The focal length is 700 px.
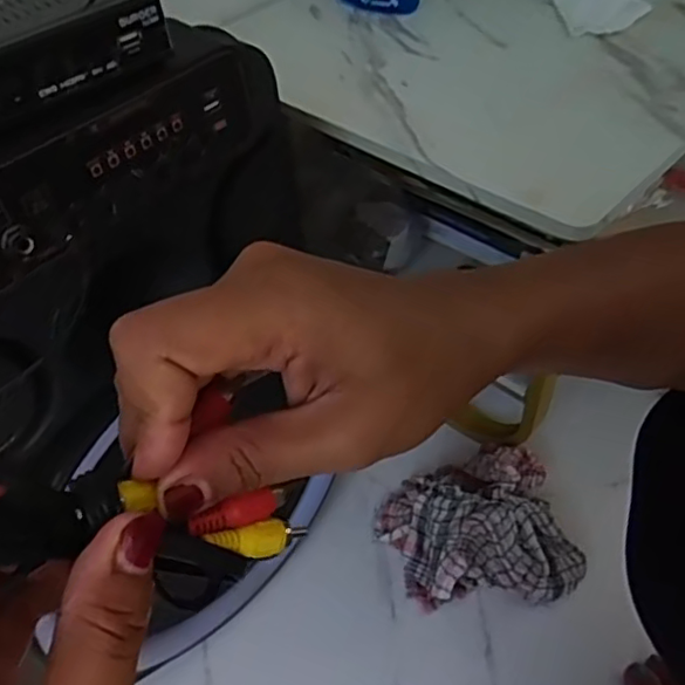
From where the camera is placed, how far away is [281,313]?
177 mm

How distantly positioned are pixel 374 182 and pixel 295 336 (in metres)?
0.607

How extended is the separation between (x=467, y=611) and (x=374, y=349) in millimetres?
565

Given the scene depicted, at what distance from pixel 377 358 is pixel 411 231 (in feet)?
1.982

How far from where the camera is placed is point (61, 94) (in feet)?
1.134

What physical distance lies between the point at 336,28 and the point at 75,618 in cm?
63.7

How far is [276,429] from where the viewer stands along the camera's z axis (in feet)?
0.649

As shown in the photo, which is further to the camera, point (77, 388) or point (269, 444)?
point (77, 388)

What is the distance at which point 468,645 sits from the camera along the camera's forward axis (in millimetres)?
671

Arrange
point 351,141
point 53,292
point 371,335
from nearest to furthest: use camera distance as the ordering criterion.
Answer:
point 371,335 < point 53,292 < point 351,141

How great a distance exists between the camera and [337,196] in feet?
2.580

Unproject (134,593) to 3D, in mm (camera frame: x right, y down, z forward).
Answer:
(-51, 61, 170)

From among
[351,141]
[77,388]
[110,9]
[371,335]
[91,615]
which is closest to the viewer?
[91,615]

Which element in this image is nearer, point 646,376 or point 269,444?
point 269,444

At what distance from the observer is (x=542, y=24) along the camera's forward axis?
2.168ft

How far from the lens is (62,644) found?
6.32 inches

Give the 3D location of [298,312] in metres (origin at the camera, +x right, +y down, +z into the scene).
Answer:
(-0.012, -0.008, 0.179)

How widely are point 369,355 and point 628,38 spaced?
1.889 feet

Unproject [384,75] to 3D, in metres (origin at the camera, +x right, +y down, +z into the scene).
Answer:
(0.037, -0.235, 0.611)

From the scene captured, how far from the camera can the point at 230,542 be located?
20.3 cm

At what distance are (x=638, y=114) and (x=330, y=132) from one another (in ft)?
0.787

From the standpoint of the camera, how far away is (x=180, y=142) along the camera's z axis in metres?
0.400
